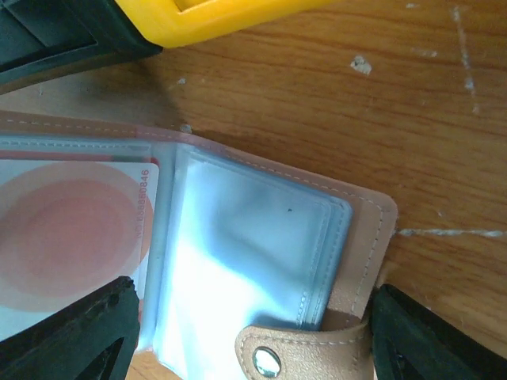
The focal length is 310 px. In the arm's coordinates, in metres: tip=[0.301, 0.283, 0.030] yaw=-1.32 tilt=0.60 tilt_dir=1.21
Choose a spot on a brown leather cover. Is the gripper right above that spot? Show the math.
Brown leather cover: pixel (310, 355)
Going straight down, the gripper lands at: (267, 285)
Offset right in the picture ~ 0.016 m
Offset up in the picture ~ -0.017 m
Picture right, in the arm's axes = (cos(yaw), sin(yaw)) = (cos(-1.32), sin(-1.32)) = (0.248, -0.969)
Picture up, in the arm's axes = (-sin(yaw), cos(yaw)) = (0.969, 0.248)
Move = offset right * picture right + offset up * picture up = 0.016 * (0.248, -0.969) + (-0.017) * (0.969, 0.248) = (-0.013, -0.020) m
Goal = tip + move = (0.301, 0.283) + (-0.013, -0.020) = (0.288, 0.263) m
Length of the move = sqrt((-0.013)**2 + (-0.020)**2) = 0.024 m
Lined up (within 0.02 m)? 0.024 >= 0.02, so no
